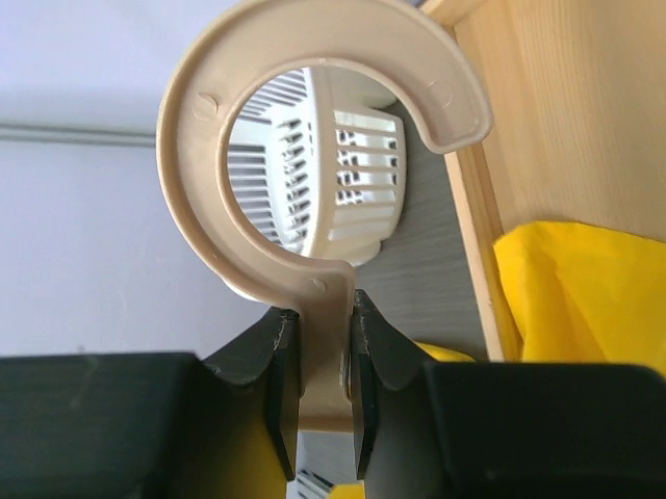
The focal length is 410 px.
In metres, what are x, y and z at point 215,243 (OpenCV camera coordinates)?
(-0.031, -0.001, 0.107)

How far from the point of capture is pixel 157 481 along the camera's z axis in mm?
32

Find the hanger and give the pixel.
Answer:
(193, 156)

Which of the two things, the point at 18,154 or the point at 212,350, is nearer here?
the point at 18,154

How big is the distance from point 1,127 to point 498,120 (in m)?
0.744

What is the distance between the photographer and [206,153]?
3.78 inches

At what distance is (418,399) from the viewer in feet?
0.138

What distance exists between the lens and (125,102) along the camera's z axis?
65.5cm

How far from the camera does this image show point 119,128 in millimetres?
742

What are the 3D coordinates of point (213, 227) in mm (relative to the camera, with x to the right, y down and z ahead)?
(-31, -6, 104)

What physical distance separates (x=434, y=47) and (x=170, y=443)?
0.294 ft

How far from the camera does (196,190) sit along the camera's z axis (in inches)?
3.95

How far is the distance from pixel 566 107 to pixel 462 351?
0.284m

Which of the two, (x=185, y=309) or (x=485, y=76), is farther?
(x=185, y=309)

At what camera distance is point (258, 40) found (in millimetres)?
87

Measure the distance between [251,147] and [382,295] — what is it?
39.9cm

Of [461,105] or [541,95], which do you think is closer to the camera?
[461,105]

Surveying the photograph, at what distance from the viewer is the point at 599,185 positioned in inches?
13.58
